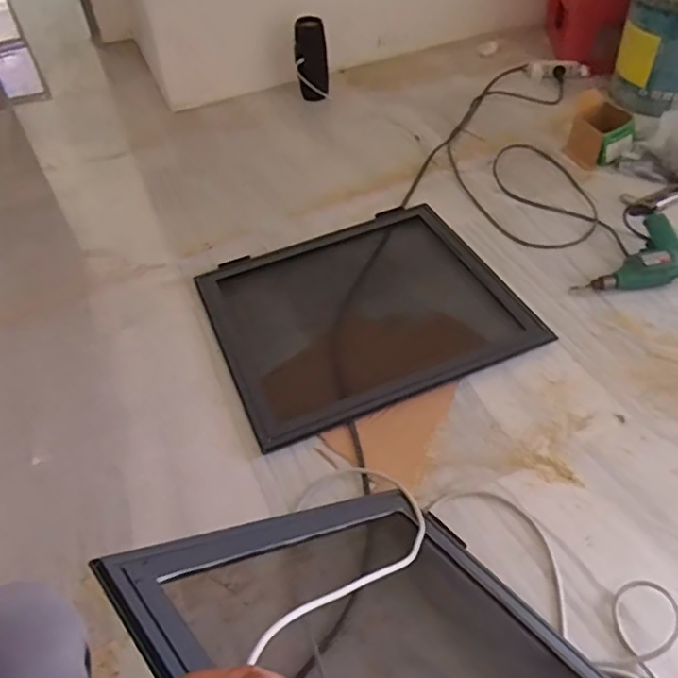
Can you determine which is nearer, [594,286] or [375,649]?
[375,649]

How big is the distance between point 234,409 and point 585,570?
0.621 metres

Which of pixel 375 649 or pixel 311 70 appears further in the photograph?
pixel 311 70

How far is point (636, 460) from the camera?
96.4 cm

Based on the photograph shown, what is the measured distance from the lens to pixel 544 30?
2503 millimetres

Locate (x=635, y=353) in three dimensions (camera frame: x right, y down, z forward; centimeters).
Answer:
(55.3, 2.7, 113.7)

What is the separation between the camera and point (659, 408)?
1.036 meters

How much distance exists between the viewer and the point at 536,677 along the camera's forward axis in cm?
73.8

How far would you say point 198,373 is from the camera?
3.894 ft

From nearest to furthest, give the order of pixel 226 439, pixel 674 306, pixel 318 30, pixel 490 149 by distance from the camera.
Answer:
1. pixel 226 439
2. pixel 674 306
3. pixel 490 149
4. pixel 318 30

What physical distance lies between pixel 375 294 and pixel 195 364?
1.286 ft

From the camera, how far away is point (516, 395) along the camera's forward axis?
1.075m

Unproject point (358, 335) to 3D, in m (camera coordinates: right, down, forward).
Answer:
(0.038, -0.006, 1.180)

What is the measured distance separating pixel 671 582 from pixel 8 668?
0.791 meters

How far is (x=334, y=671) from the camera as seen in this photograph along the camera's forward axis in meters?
0.781

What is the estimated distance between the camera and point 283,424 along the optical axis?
1.047 m

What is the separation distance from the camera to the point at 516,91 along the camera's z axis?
205.5 centimetres

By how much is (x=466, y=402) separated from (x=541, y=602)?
35.3cm

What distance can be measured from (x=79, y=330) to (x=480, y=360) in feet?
2.708

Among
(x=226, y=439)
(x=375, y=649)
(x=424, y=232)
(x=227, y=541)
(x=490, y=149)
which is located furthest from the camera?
(x=490, y=149)

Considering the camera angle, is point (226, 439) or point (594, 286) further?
point (594, 286)

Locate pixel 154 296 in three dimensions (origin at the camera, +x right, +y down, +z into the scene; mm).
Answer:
(-405, -92, 1336)

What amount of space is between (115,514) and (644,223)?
4.014 feet
